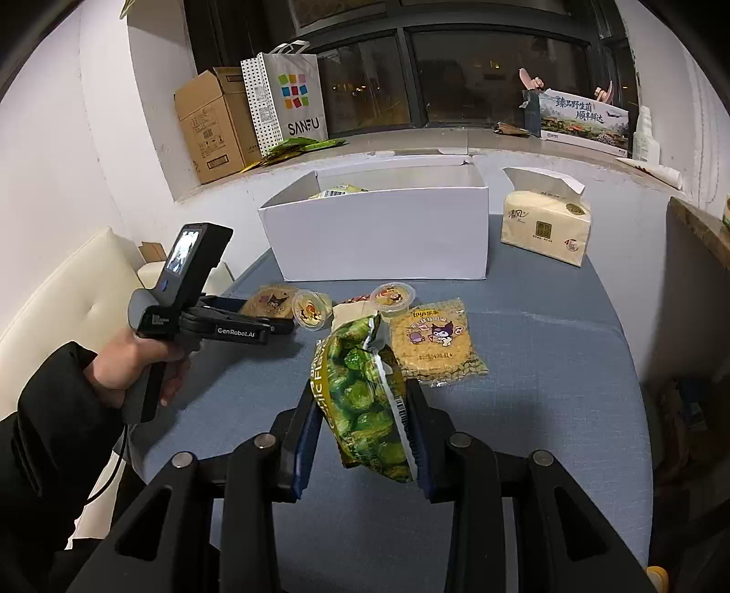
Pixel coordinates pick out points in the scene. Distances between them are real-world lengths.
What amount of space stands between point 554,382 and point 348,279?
0.279 meters

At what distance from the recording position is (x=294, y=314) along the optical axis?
321 mm

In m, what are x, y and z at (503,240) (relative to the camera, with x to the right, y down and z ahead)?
(0.218, -0.115, 0.378)

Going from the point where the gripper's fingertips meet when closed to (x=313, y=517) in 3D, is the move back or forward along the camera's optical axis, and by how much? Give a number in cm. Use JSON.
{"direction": "forward", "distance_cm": 3.4}

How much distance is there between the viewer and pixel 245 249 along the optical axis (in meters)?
0.788

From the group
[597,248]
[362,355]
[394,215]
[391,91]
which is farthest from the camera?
[391,91]

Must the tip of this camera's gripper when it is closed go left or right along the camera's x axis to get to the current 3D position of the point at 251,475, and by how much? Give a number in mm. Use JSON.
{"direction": "left", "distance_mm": 29}

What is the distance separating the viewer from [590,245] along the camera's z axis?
0.414 meters

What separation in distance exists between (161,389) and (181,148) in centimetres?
92.4

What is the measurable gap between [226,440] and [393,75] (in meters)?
1.141

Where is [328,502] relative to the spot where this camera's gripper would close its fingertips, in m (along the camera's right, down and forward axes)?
(-0.024, 0.099, 0.042)

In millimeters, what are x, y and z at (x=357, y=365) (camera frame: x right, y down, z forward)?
(-1, 17, 95)

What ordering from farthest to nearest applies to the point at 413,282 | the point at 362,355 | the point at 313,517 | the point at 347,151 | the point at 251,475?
the point at 347,151, the point at 413,282, the point at 313,517, the point at 362,355, the point at 251,475

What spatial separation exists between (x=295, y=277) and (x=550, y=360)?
340mm

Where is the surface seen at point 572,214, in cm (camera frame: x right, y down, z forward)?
(28.1, -13.4, 27.3)

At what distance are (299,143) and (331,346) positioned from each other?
77.6 cm

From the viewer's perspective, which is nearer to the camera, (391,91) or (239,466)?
(239,466)

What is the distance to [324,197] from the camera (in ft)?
0.986

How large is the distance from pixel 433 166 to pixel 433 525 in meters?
0.487

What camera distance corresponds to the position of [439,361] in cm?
22.9

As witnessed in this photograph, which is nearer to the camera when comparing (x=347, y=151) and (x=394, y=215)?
(x=394, y=215)

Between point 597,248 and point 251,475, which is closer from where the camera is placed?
point 251,475

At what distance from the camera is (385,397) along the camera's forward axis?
89 mm

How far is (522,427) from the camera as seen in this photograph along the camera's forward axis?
0.182m

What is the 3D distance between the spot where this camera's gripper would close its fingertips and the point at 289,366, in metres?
0.167

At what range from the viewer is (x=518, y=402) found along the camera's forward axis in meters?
0.199

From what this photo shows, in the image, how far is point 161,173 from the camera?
0.685m
